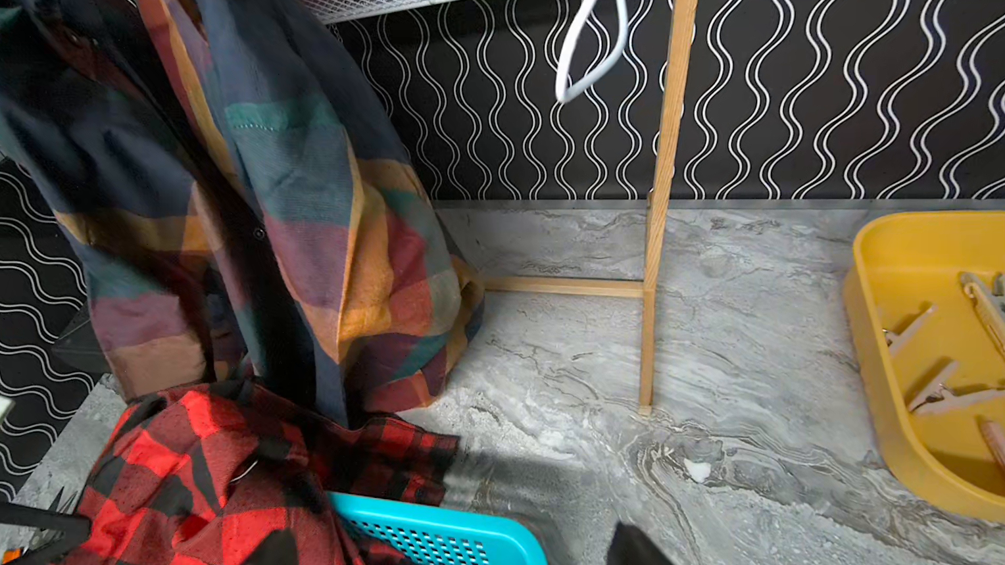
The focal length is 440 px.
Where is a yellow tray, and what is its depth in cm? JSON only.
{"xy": [911, 464], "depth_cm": 32.3}
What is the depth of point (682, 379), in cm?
44.3
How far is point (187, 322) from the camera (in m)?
0.40
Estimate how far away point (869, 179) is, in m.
0.51
